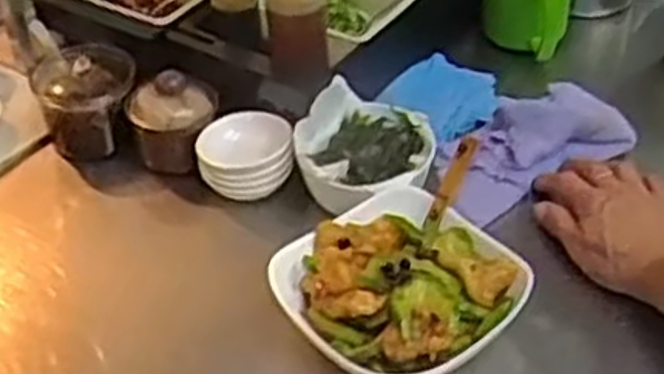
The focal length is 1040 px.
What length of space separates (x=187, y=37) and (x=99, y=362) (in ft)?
0.921

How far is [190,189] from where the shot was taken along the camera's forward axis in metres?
0.834

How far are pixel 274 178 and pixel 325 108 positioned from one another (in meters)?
0.070

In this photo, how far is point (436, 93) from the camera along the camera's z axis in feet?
2.972

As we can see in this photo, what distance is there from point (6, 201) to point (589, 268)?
45.9cm

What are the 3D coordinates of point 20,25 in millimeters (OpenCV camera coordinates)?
(-281, -146, 949)

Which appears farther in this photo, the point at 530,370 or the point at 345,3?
the point at 345,3

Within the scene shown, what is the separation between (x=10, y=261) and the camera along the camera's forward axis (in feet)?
2.583

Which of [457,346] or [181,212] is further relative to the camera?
[181,212]

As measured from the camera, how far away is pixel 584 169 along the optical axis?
79.8cm

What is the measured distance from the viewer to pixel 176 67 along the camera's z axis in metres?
0.855

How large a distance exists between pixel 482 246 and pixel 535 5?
0.997 ft

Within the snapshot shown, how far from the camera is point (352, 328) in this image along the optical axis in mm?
679

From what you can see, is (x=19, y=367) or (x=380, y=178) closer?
(x=19, y=367)

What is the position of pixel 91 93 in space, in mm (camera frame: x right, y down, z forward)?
(-198, -77, 865)

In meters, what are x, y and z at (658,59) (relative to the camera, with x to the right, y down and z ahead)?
(0.320, -0.125, 0.999)

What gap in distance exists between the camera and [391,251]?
73.0 centimetres

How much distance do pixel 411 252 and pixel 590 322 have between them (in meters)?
0.136

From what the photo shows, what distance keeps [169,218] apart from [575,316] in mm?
323

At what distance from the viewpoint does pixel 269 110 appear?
2.782 feet

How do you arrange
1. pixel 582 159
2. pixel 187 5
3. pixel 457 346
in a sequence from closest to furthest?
pixel 457 346 < pixel 582 159 < pixel 187 5

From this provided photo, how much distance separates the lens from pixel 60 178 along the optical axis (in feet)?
2.853

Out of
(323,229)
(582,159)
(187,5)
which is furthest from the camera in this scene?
(187,5)
